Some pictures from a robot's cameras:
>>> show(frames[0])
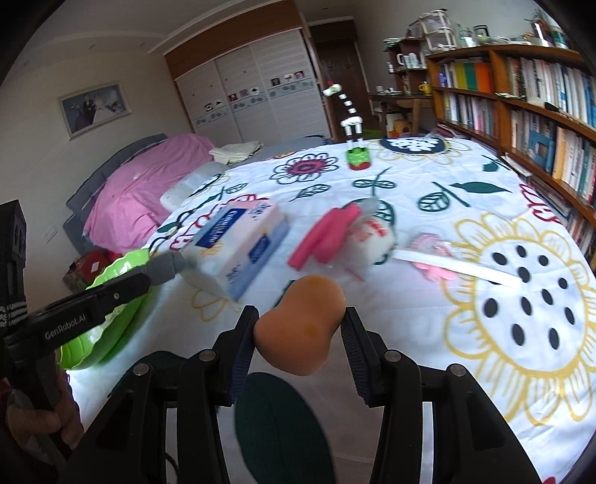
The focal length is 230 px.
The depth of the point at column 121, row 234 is 1215 mm.
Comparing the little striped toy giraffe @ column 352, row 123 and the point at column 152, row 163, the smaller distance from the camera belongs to the little striped toy giraffe @ column 352, row 123.
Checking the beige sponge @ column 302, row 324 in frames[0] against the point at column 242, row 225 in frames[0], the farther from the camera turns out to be the point at column 242, row 225 in frames[0].
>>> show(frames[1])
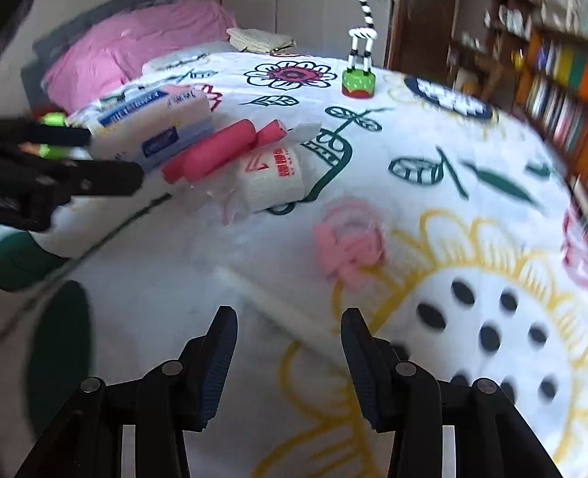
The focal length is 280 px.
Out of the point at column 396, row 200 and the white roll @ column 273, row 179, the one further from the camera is the point at column 396, row 200.
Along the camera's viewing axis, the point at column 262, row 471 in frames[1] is 95 mm out.
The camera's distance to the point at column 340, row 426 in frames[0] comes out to 120 mm.
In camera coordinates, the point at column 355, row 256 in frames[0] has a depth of 196 mm.
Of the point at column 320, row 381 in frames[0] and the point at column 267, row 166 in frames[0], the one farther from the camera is the point at column 267, row 166 in frames[0].
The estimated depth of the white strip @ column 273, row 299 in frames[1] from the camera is 153 mm.
